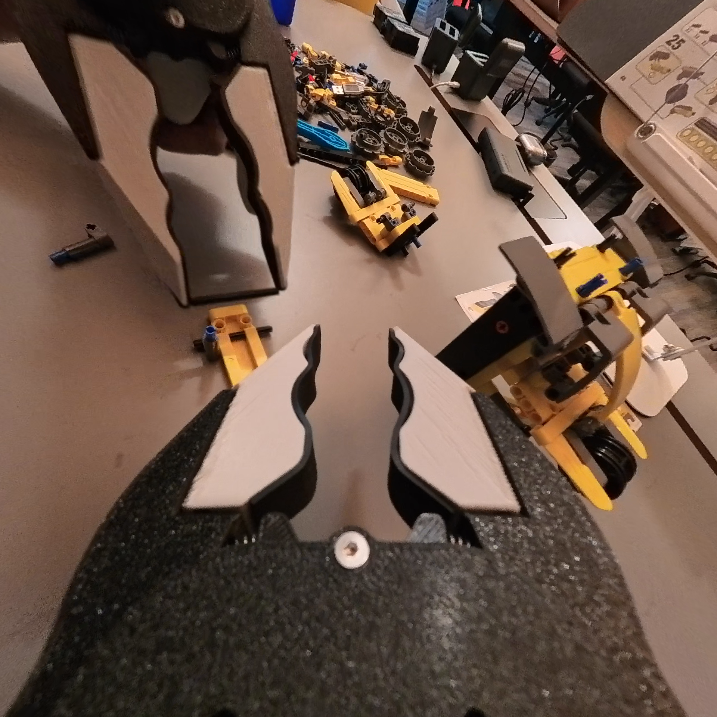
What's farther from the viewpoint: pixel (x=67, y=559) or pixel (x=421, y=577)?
pixel (x=67, y=559)
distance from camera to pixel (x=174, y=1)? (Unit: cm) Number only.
12.0
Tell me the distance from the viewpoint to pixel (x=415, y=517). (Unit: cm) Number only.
7.5
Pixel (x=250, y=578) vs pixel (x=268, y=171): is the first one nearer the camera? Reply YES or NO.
YES
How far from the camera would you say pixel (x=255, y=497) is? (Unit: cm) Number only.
6.4
